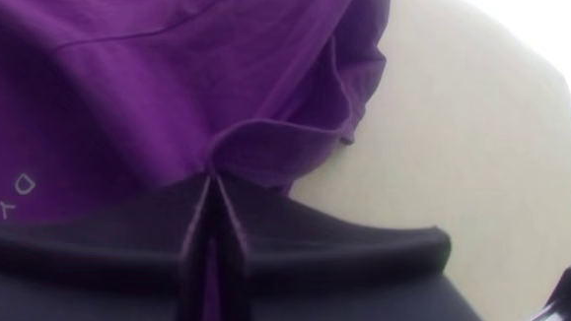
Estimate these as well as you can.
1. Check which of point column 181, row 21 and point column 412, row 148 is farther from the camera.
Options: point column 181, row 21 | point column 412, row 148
point column 412, row 148
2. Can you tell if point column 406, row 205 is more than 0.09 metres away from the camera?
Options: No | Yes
Yes
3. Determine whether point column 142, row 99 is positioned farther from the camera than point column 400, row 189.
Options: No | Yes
No
